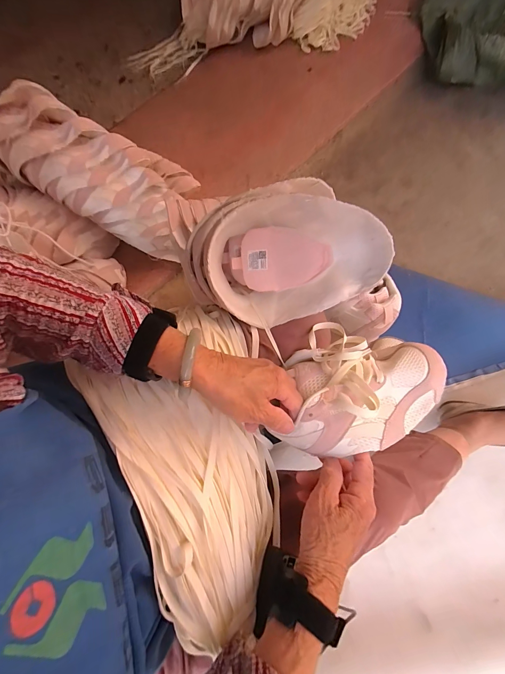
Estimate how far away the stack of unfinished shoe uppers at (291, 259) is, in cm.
38.9
